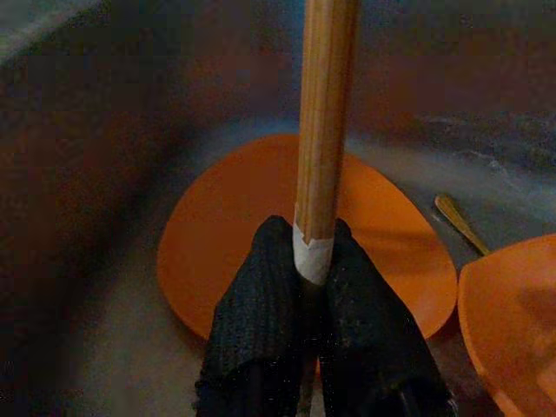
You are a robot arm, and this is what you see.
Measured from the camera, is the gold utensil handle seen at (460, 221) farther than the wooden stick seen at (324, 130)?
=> yes
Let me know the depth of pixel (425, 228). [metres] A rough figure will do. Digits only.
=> 0.30
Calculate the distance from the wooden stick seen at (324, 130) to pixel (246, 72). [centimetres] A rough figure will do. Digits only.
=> 26
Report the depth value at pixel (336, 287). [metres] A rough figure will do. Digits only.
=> 0.07
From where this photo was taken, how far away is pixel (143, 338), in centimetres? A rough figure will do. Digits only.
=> 23
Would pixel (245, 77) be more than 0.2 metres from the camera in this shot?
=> yes
